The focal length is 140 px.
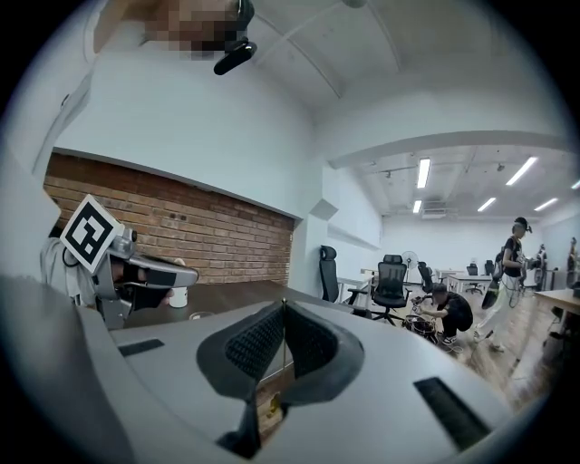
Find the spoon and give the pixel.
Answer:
(271, 405)

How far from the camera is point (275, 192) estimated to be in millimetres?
1164

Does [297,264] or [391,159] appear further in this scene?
[391,159]

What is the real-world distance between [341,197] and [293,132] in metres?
1.264

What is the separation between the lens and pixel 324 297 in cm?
126.0

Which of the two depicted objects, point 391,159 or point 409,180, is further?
point 409,180

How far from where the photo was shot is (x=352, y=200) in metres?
2.511

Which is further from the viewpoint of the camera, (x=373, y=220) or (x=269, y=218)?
(x=373, y=220)

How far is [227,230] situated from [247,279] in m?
0.443

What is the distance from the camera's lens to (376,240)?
410.7 cm

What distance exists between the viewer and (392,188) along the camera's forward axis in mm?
3199

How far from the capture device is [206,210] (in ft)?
2.859

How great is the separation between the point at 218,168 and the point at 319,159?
1062mm

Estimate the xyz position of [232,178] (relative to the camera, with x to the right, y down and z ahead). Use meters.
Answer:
(-0.399, -0.388, 0.877)

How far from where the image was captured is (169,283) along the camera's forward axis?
148 mm

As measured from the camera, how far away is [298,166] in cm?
138.2

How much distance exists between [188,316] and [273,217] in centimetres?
104.0

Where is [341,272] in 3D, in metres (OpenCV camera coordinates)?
(0.950, 0.713, 2.407)
